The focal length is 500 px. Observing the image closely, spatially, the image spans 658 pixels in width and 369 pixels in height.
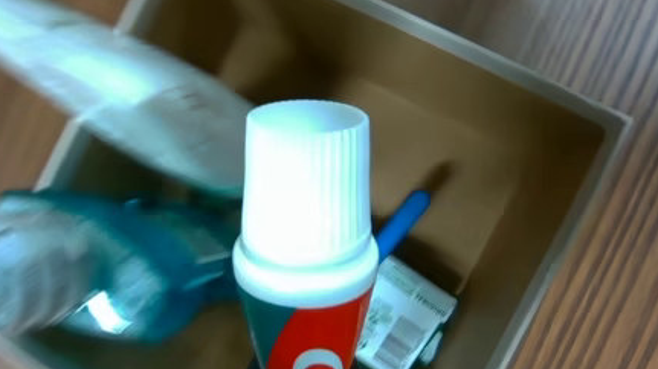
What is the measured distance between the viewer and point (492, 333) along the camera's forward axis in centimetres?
19.0

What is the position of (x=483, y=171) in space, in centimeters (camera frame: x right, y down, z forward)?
(8.4, -0.7, 27.6)

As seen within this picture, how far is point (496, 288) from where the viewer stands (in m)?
0.219

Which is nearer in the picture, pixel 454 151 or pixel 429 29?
pixel 429 29

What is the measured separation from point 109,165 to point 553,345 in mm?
244

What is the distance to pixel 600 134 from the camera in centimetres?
18.5

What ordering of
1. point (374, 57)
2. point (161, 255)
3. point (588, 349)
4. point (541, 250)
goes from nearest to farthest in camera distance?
point (161, 255) → point (541, 250) → point (374, 57) → point (588, 349)

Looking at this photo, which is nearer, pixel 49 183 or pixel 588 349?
pixel 49 183

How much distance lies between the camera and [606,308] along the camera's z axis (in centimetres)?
26.6

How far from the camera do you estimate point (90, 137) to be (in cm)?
20.7

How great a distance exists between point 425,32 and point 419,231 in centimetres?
11.8

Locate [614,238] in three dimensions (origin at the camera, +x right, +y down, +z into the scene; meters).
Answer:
(0.152, 0.029, 0.268)

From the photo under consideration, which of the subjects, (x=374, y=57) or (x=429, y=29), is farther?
(x=374, y=57)

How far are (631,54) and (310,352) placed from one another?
0.283m

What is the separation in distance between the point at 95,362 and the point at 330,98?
0.590ft

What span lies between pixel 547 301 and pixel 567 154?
8.6cm

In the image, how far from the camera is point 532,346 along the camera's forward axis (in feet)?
0.878

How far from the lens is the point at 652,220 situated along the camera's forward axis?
10.52 inches

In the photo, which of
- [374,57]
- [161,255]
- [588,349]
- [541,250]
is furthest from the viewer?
[588,349]

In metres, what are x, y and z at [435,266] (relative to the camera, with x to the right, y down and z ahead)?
(0.059, 0.045, 0.275)

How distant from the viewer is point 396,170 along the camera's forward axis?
280 mm

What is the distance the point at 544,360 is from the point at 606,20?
7.40 inches

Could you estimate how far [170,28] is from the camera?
0.218m
